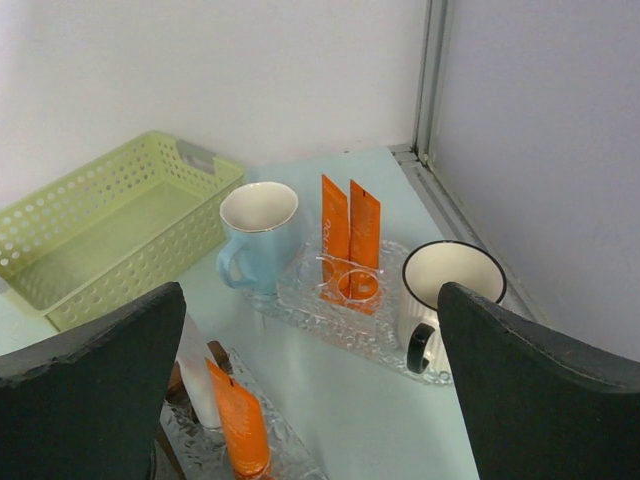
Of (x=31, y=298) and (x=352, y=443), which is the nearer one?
(x=352, y=443)

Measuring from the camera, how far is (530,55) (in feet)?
1.518

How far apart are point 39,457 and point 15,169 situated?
0.726 m

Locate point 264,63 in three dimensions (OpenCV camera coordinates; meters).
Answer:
(-0.081, -0.257, 0.624)

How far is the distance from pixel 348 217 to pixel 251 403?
0.658 feet

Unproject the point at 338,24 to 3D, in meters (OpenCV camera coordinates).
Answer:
(0.026, -0.306, 0.610)

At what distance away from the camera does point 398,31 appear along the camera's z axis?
634 millimetres

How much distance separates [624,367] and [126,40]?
64.9 cm

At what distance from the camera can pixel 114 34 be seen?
55.8 centimetres

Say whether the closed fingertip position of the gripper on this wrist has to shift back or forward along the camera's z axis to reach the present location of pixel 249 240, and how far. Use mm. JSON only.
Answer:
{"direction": "forward", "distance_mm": 269}

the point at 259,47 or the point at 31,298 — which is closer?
the point at 31,298

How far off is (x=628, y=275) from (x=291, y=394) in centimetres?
32.6

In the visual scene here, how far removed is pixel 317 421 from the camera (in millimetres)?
391

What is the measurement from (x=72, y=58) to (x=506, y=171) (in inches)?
23.16

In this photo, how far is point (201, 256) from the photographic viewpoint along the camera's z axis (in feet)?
1.805

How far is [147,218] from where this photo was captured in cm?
61.7

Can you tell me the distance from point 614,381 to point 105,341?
0.096 meters

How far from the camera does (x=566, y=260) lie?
0.464m

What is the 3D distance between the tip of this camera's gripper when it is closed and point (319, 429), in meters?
0.280

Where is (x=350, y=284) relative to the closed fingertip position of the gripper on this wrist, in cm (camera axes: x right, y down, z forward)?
(3.5, 2.8, 29.5)

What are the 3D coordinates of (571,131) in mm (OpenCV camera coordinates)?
(246, -106, 424)

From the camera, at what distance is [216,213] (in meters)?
0.538

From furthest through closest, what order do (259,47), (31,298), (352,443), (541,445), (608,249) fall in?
(259,47) → (31,298) → (608,249) → (352,443) → (541,445)

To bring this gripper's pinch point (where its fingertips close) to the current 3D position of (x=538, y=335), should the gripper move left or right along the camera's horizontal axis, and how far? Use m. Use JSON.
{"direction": "right", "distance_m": 0.053}

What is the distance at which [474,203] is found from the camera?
25.03 inches

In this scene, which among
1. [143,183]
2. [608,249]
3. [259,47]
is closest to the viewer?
[608,249]

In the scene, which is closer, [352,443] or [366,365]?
[352,443]
